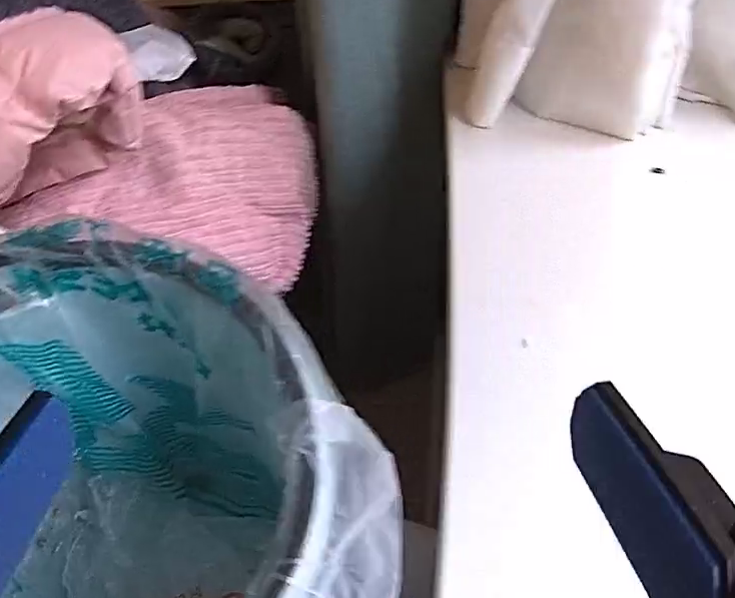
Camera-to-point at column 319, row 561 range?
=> 0.204 m
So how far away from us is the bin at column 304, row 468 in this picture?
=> 0.220 m
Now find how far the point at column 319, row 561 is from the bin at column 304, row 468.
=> 0.036 m
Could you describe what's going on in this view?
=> A bin lined with a clear plastic bag with green printing stands at the left, beside a white surface that fills much of the right side. Pink fabrics are piled behind the bin, and some off-white cloth rests at the top of the white surface. Dark blue gripper fingers reach in from the lower edges.
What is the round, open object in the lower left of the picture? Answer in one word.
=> Bin
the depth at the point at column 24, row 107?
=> 0.341 m
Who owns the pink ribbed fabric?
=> The photo gives no way to tell who it belongs to.
